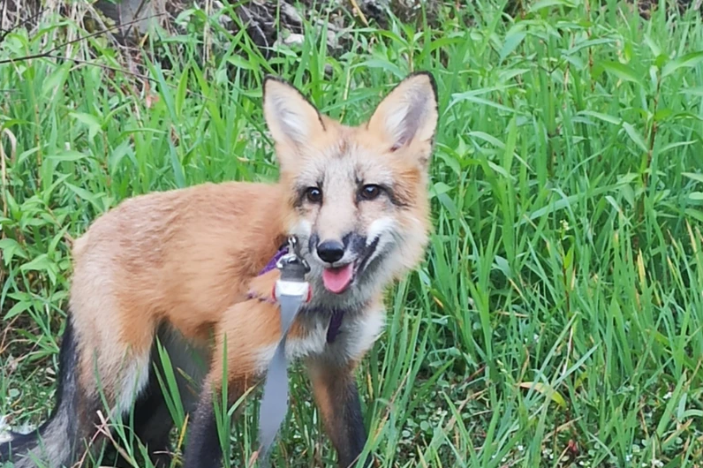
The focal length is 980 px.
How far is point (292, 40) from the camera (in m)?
6.090
